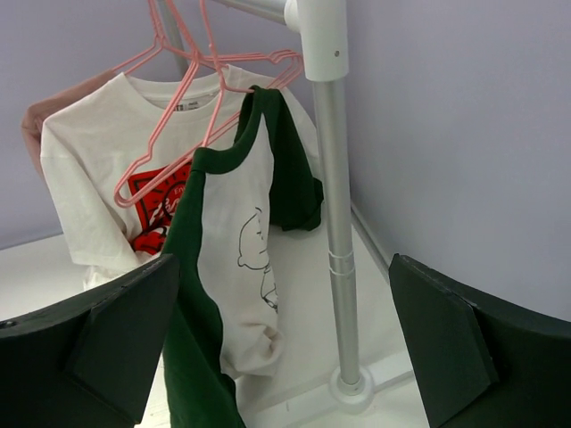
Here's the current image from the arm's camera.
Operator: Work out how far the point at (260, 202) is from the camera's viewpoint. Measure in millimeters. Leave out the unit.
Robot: 455
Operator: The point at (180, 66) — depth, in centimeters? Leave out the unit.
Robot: 60.3
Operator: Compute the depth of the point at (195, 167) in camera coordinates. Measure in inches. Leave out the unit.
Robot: 13.4
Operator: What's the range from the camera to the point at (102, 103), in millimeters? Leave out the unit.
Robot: 528
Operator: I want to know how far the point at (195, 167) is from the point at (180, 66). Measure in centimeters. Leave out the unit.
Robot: 34.8
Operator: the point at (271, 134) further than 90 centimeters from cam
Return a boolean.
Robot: false
